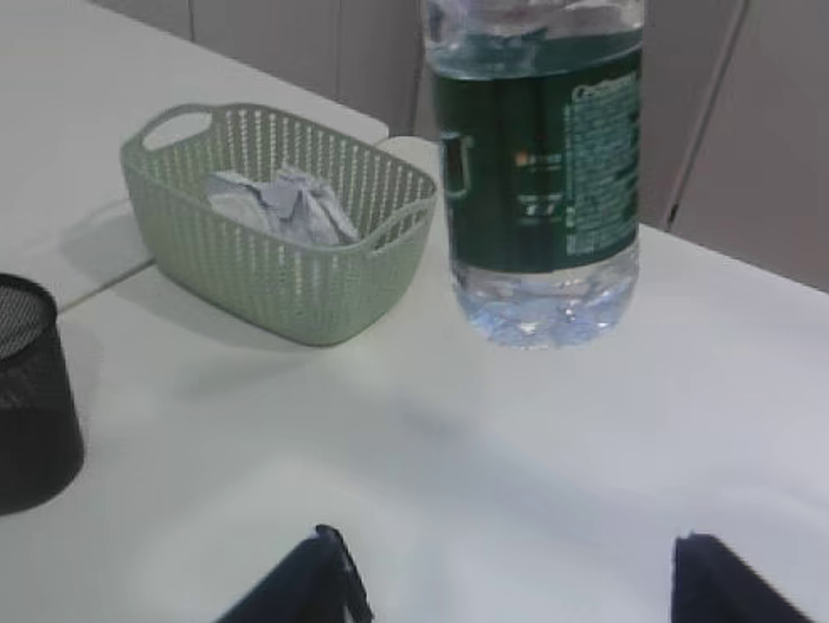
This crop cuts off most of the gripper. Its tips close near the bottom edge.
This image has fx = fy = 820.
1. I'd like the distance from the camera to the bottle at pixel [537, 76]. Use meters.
0.244 metres.
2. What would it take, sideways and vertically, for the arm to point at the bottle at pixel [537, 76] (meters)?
Right 0.009 metres, then up 0.067 metres.
